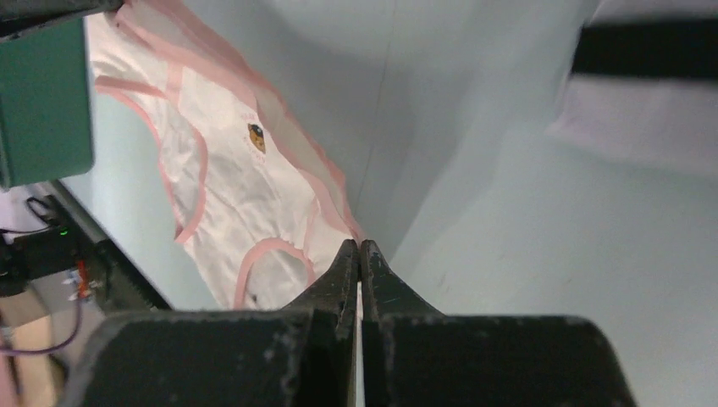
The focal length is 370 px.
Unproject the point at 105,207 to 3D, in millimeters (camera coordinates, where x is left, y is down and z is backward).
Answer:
(327, 3, -459)

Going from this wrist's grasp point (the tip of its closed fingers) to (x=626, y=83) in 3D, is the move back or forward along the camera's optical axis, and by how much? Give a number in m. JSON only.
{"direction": "back", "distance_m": 0.029}

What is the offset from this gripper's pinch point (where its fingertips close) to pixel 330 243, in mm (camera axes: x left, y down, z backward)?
(19, 7, -77)

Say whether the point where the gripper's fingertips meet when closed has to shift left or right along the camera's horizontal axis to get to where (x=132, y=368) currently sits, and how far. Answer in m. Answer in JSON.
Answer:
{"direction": "left", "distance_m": 0.020}

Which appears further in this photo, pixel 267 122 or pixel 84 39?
pixel 84 39

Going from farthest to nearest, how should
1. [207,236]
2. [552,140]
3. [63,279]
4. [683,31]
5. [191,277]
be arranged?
1. [63,279]
2. [191,277]
3. [207,236]
4. [552,140]
5. [683,31]

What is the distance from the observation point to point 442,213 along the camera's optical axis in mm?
197

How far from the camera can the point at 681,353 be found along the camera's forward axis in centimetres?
14.9

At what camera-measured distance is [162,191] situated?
367 millimetres

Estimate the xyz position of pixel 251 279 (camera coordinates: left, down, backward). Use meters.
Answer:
(0.092, 0.061, -0.302)

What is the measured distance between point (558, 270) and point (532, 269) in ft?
0.036

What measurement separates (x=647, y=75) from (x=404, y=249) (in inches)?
5.43

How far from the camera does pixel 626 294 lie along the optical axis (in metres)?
0.156

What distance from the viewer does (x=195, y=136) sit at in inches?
11.80

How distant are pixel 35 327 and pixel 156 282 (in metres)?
0.543

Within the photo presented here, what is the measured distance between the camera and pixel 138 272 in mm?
454

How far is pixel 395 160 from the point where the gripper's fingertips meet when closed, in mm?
73

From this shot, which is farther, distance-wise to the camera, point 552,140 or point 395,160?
point 395,160

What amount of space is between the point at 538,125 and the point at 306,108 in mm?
139

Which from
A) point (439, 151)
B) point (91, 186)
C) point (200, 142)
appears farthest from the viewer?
point (91, 186)

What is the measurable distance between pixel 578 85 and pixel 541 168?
4.1 cm

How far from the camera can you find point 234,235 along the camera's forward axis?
30.0cm

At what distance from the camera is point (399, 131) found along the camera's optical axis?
0.201 m

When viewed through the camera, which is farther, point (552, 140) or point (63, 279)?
point (63, 279)

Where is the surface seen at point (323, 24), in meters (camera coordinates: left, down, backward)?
(0.023, -0.107, -0.214)

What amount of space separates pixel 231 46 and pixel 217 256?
0.173 meters

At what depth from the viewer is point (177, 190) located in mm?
334
